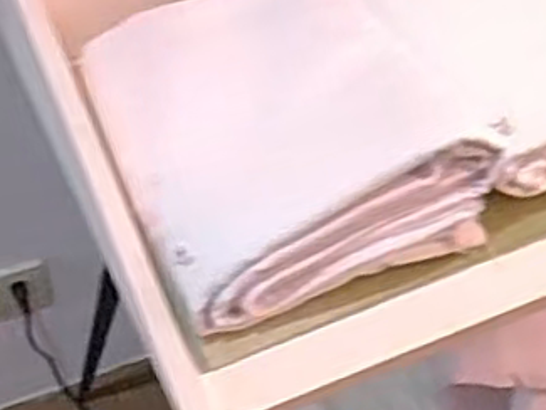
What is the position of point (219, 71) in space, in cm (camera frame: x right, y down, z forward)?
(-4.0, -10.1, 78.8)

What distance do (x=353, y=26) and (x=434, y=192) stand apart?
0.18 meters

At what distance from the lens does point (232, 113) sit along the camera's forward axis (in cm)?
76.2

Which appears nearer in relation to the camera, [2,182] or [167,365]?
[167,365]

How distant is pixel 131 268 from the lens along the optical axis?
662 millimetres

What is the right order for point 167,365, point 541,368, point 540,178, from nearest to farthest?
point 167,365
point 540,178
point 541,368

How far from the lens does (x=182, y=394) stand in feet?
2.12

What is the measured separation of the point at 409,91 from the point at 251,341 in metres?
0.22

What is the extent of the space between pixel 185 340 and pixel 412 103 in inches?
9.34

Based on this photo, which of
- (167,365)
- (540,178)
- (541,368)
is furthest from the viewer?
(541,368)

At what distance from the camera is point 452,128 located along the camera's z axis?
716 millimetres

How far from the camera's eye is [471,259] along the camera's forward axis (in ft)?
2.33

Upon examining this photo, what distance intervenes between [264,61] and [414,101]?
12.5 cm

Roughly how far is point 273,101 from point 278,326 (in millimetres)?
179

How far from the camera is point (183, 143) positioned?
748 millimetres

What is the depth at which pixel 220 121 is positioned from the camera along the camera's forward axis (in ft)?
2.49

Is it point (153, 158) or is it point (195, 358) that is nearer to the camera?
point (195, 358)

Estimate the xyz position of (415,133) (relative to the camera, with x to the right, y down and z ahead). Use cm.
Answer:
(10.1, -5.1, 72.3)

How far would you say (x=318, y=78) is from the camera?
2.524 feet

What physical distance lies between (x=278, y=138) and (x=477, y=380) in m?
0.31

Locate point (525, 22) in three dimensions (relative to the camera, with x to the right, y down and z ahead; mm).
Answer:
(187, -136, 755)

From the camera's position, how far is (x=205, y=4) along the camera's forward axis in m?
0.84

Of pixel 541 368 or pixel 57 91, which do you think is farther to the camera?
pixel 541 368
